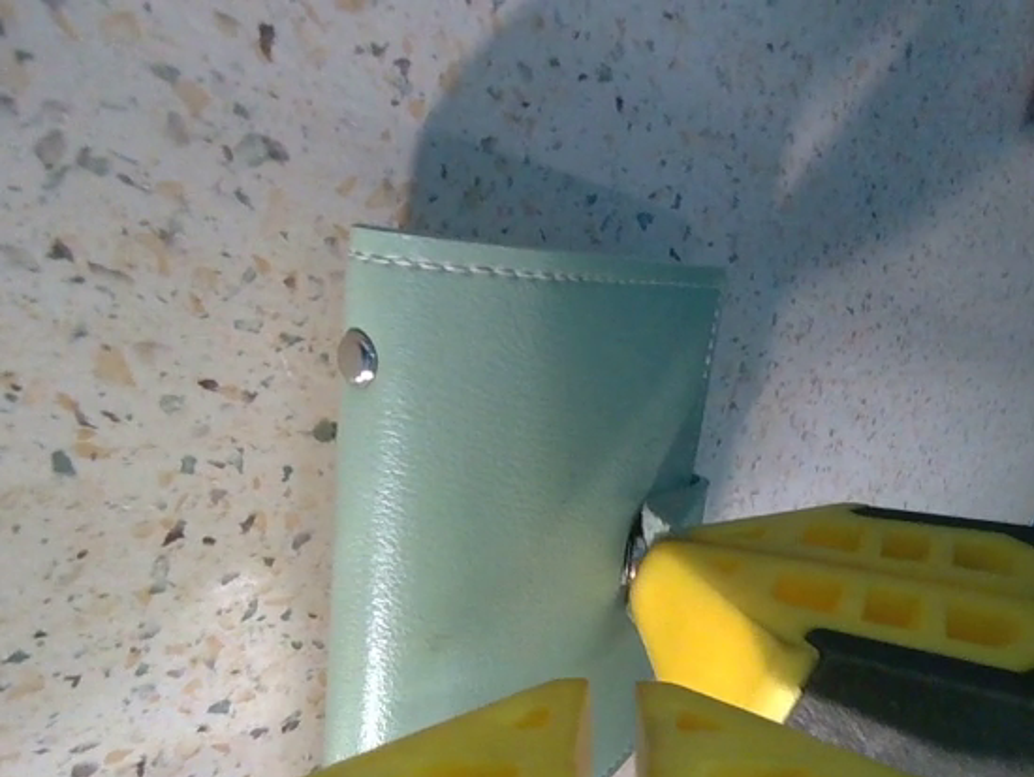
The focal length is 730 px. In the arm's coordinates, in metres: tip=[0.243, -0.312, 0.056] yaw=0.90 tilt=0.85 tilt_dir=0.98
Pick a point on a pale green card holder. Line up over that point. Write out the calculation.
Pale green card holder: at (529, 405)
Spot straight below the gripper: (467, 625)
Error right in the image ≈ 0.014 m
Error up in the image ≈ 0.033 m
Image right, in the arm's axes = (cos(yaw), sin(yaw)) = (cos(0.90), sin(0.90)) = (0.622, 0.783)
Image up, in the arm's axes = (-sin(yaw), cos(yaw)) = (-0.783, 0.622)
Move = error right · image right + error up · image up = 0.014 · (0.622, 0.783) + 0.033 · (-0.783, 0.622) = (-0.017, 0.031) m
New position = tip + move = (0.243, -0.312) + (-0.017, 0.031) = (0.226, -0.281) m
Distance to move = √((-0.017)² + 0.031²) = 0.035 m
Lined up already (within 0.02 m)? 0.035 ≥ 0.02, so no
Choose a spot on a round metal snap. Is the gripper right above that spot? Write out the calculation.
Round metal snap: at (358, 352)
Spot straight below the gripper: (467, 625)
Error right in the image ≈ -0.010 m
Error up in the image ≈ 0.045 m
Image right, in the arm's axes = (cos(yaw), sin(yaw)) = (cos(0.90), sin(0.90)) = (0.622, 0.783)
Image up, in the arm's axes = (-sin(yaw), cos(yaw)) = (-0.783, 0.622)
Move = error right · image right + error up · image up = -0.010 · (0.622, 0.783) + 0.045 · (-0.783, 0.622) = (-0.041, 0.020) m
New position = tip + move = (0.243, -0.312) + (-0.041, 0.020) = (0.202, -0.292) m
Distance to move = √((-0.041)² + 0.020²) = 0.046 m
Lined up (within 0.02 m)? 0.046 ≥ 0.02, so no
